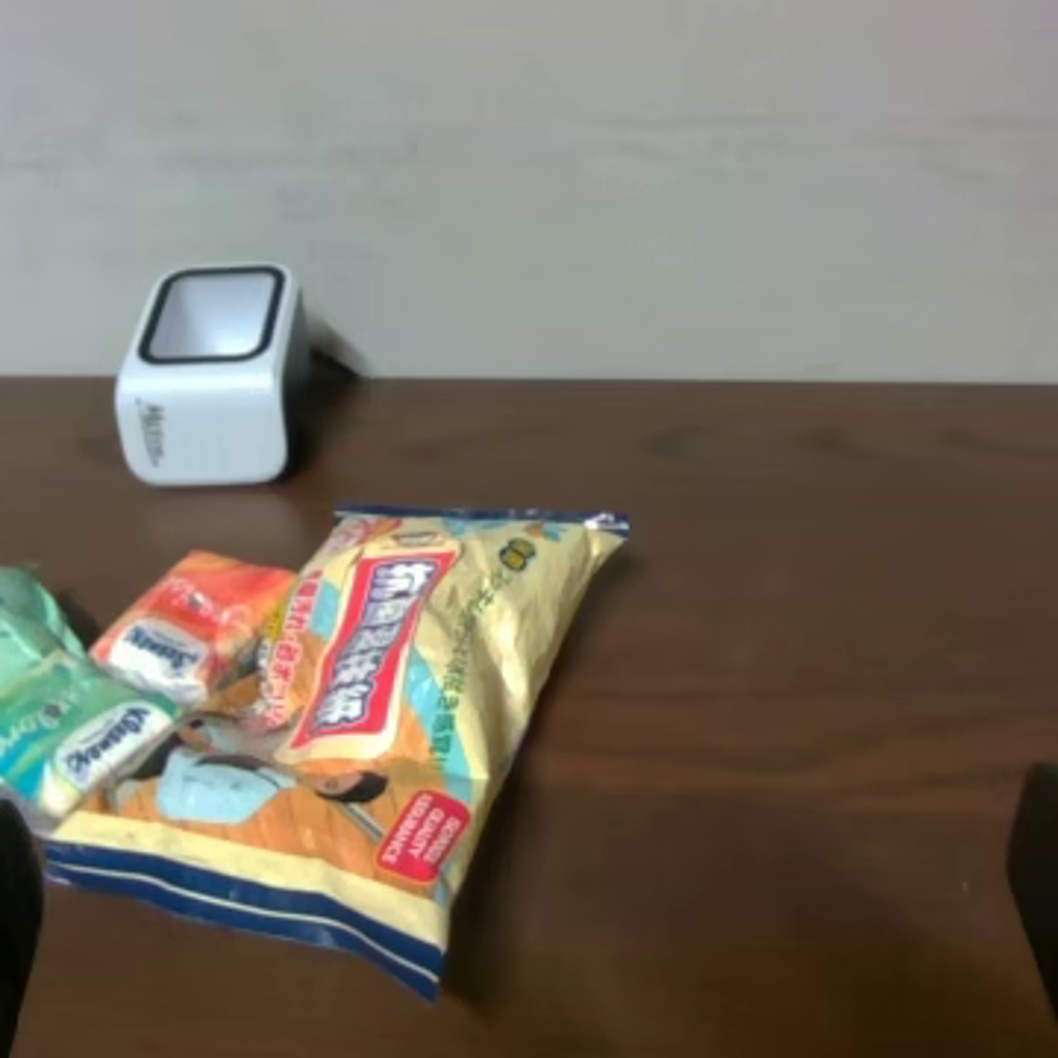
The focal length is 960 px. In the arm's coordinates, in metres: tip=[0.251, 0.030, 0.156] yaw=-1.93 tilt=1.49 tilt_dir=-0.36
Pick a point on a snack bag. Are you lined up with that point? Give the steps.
Snack bag: at (286, 827)
Going straight down, the gripper lands: below the picture
Gap right in the picture ≈ -0.069 m
Gap up in the picture ≈ 0.129 m
Picture right, in the arm's axes = (cos(yaw), sin(yaw)) = (cos(-1.93), sin(-1.93)) = (-0.352, -0.936)
Picture up, in the arm's axes = (-sin(yaw), cos(yaw)) = (0.936, -0.352)
Move = gap right * picture right + gap up * picture up = -0.069 * (-0.352, -0.936) + 0.129 * (0.936, -0.352) = (0.145, 0.019) m
Goal = tip + move = (0.251, 0.030) + (0.145, 0.019) = (0.396, 0.049) m
Distance to move = sqrt(0.145^2 + 0.019^2) = 0.146 m
Lined up (within 0.02 m)? 0.146 >= 0.02, so no
